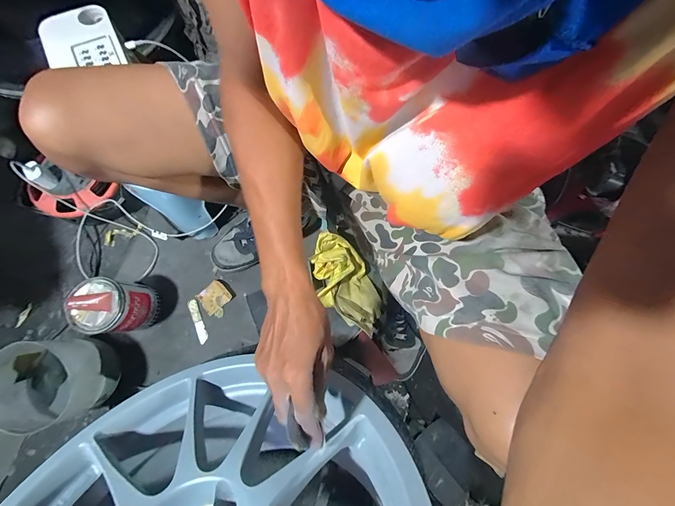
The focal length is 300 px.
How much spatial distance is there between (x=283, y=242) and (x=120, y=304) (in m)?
0.432

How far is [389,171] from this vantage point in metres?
0.270

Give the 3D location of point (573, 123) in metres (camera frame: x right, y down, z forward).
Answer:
(0.128, -0.070, 0.160)

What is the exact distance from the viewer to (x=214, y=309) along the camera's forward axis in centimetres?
67.8

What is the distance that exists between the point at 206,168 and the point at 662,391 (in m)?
0.488

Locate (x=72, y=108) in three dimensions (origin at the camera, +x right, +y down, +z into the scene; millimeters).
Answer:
(-258, -141, 288)

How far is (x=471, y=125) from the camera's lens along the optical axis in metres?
0.205

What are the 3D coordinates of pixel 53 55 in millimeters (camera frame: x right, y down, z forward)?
(-402, -280, 419)

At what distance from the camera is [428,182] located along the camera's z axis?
242 millimetres

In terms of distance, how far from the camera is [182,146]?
1.259 feet

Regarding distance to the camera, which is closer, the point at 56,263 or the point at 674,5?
the point at 674,5

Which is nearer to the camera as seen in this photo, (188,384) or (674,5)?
(674,5)

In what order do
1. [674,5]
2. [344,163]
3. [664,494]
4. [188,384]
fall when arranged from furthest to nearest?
[188,384]
[344,163]
[664,494]
[674,5]

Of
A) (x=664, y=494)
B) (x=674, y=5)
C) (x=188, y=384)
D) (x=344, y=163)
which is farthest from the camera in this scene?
(x=188, y=384)

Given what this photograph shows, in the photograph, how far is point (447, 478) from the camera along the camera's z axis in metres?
0.596

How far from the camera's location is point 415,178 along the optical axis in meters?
0.251

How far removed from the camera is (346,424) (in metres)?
0.350

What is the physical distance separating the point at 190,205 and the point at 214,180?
207 millimetres

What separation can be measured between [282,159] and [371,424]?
1.030ft

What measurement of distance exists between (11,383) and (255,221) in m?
0.630

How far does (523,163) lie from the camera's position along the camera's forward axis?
18.5 centimetres

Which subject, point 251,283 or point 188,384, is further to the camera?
point 251,283

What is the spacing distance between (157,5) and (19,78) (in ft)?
0.943
